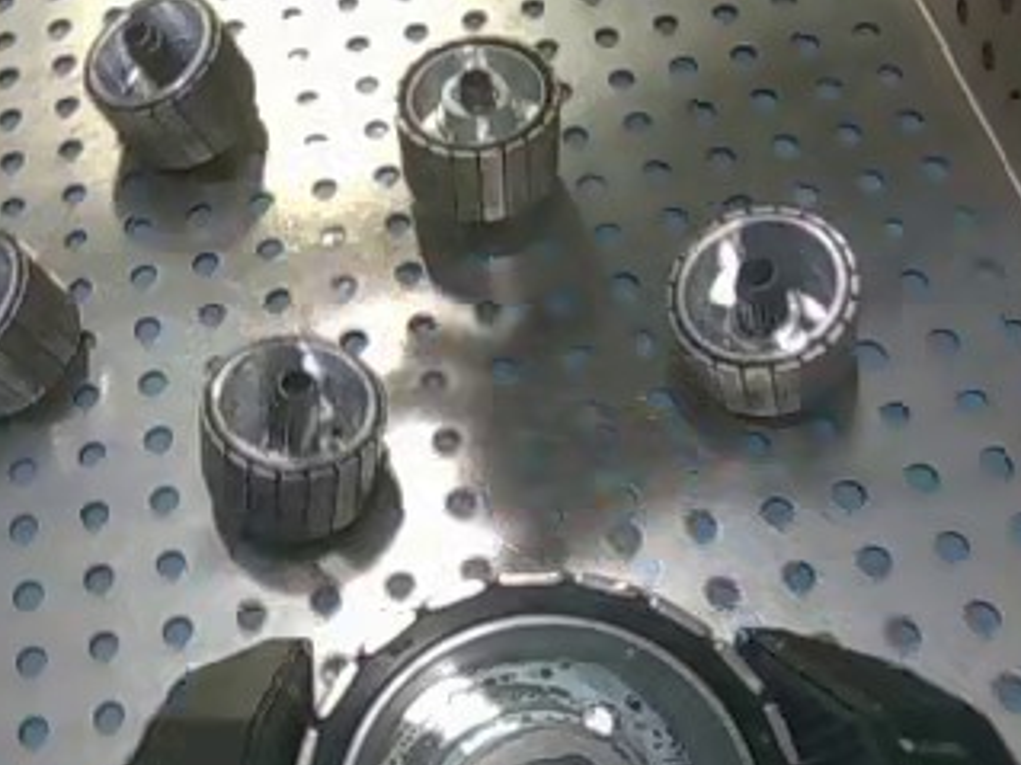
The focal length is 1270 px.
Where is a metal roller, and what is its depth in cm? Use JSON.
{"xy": [478, 97], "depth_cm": 26.9}
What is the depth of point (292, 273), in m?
0.290
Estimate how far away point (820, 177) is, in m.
0.284
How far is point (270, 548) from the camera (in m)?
0.260
